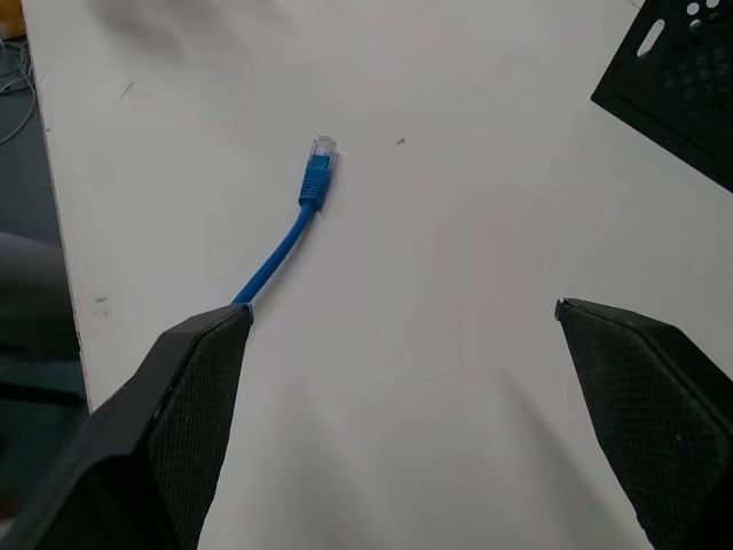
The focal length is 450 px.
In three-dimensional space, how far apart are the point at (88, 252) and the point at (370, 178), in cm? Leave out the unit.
12.9
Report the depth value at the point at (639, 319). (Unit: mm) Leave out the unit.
80
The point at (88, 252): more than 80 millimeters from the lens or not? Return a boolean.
true
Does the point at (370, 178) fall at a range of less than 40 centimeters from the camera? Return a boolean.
true
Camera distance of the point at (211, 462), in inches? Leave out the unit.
3.0
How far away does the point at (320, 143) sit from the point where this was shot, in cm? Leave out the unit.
22.2
